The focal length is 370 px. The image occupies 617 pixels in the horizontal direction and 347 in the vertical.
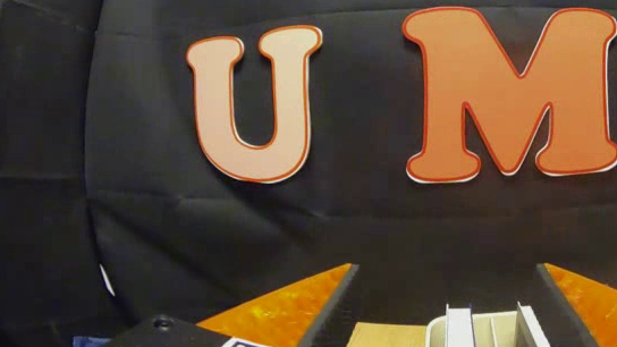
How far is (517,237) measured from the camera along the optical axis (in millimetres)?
563

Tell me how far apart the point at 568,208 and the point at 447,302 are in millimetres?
325

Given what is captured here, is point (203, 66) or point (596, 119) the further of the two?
point (203, 66)

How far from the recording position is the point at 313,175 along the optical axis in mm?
678

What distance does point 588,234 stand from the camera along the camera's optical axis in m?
0.50

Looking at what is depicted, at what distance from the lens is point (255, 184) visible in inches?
29.01

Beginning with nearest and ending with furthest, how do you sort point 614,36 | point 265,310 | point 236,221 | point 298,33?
point 265,310
point 614,36
point 298,33
point 236,221

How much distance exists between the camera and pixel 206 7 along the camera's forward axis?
0.70 meters

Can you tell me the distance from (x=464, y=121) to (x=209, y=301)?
0.82 meters

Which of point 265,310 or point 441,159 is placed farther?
point 441,159

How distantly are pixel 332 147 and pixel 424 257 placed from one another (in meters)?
0.29

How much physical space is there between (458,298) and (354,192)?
12.71 inches

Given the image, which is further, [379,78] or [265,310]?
[379,78]

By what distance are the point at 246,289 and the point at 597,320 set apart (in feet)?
2.90

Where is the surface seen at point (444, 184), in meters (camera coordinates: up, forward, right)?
(-0.025, 0.585, 0.226)

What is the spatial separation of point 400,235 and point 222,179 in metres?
0.39

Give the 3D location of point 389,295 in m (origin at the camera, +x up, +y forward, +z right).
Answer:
(-0.292, 0.712, 0.145)

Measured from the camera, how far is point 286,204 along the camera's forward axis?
28.61 inches

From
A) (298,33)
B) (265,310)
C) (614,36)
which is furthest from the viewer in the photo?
(298,33)

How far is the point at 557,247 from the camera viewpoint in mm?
535

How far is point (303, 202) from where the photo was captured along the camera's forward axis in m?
0.71

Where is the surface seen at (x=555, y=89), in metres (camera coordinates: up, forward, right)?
(0.144, 0.462, 0.386)

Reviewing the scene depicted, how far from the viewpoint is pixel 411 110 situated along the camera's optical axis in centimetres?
57.2
